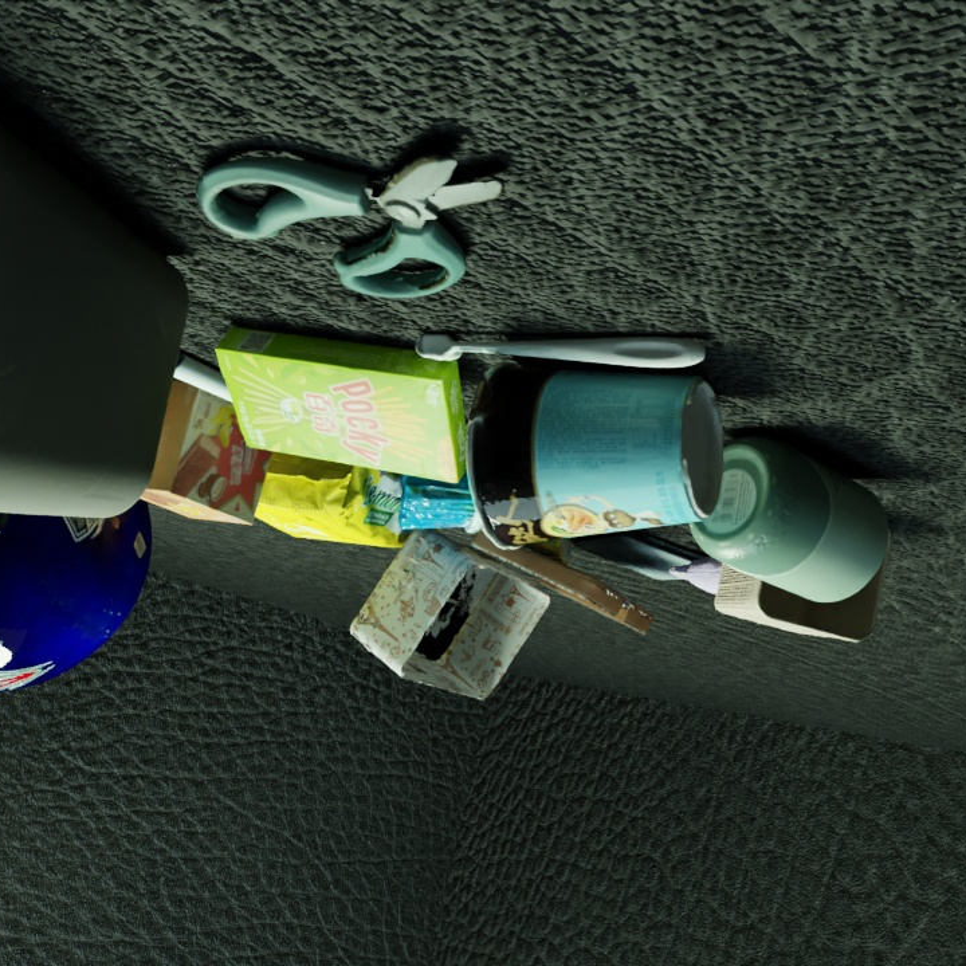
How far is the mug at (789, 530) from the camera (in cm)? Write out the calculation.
Edge pixels: (720, 488), (885, 559)
Physical size ≈ 11.3 cm
Size in pixels = √((885 − 720)² + (559 − 488)²) = 180 px
Focal length ≈ 1230 px
Depth = focal length × physical size ÷ size in pixels = 1230 × 11.3 ÷ 180 = 77.2 cm
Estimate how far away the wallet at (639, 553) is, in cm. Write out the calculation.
Edge pixels: (571, 541), (707, 556)
Physical size ≈ 13.2 cm
Size in pixels = √((707 − 571)² + (556 − 541)²) = 137 px
Depth = focal length × physical size ÷ size in pixels = 1230 × 13.2 ÷ 137 = 118.5 cm
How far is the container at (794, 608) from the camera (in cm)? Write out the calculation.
Edge pixels: (714, 605), (880, 595)
Physical size ≈ 12.4 cm
Size in pixels = √((880 − 714)² + (605 − 595)²) = 166 px
Depth = focal length × physical size ÷ size in pixels = 1230 × 12.4 ÷ 166 = 91.9 cm
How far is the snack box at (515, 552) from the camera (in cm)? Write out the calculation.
Edge pixels: (471, 544), (570, 556)
Physical size ≈ 9.8 cm
Size in pixels = √((570 − 471)² + (556 − 544)²) = 100 px
Depth = focal length × physical size ÷ size in pixels = 1230 × 9.8 ÷ 100 = 120.5 cm
